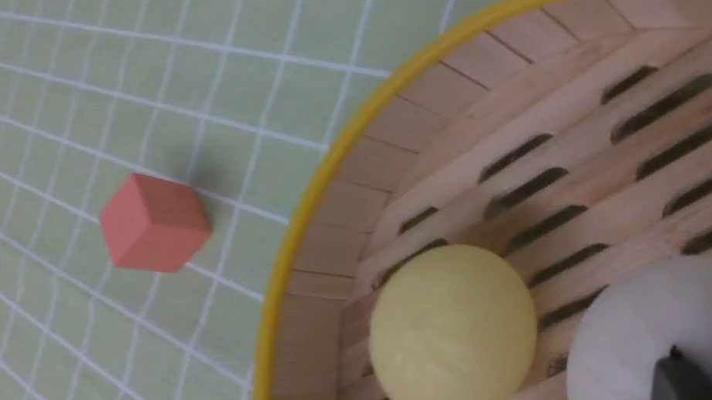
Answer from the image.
### Width across the red cube, please. No need to be exact.
About 6 centimetres across.

### In this picture, how far from the camera is the red cube? No need to be exact.
33 centimetres.

